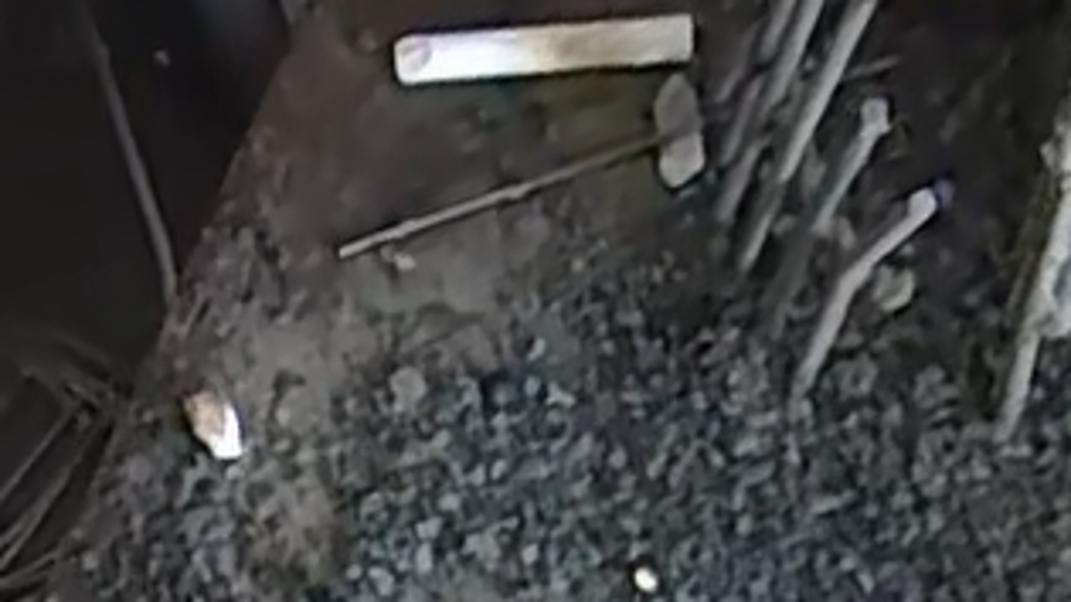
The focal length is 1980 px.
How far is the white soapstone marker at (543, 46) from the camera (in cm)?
52.8
